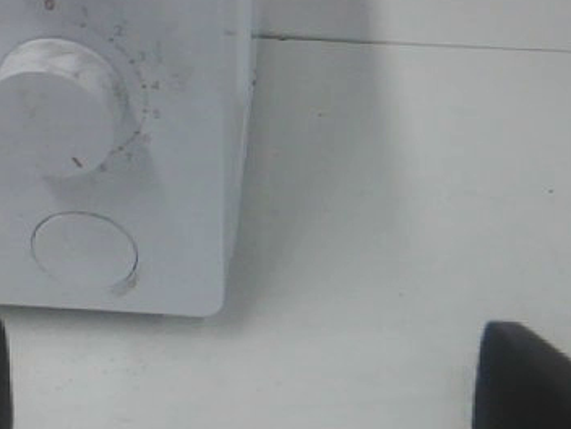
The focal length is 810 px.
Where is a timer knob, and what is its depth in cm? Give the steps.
Pixel: (52, 103)
Endpoints: (29, 171), (89, 50)
Apparent size = √((89 − 29)² + (171 − 50)²) = 135 px
Actual size ≈ 3.9 cm
Depth = focal length × actual size / apparent size = 810 × 3.9 / 135 = 23.4 cm
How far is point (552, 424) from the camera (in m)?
0.097
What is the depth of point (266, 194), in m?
0.379
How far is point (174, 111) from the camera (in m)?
0.238
